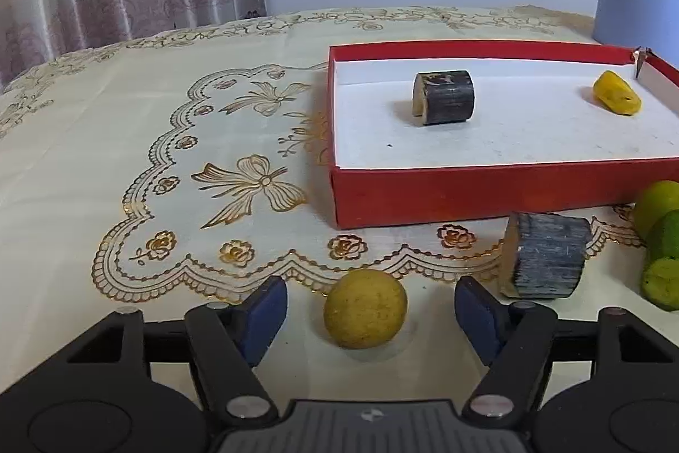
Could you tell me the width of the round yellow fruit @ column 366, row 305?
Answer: My estimate is 3.0 cm.
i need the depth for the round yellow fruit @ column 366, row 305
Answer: Close to 13.8 cm.
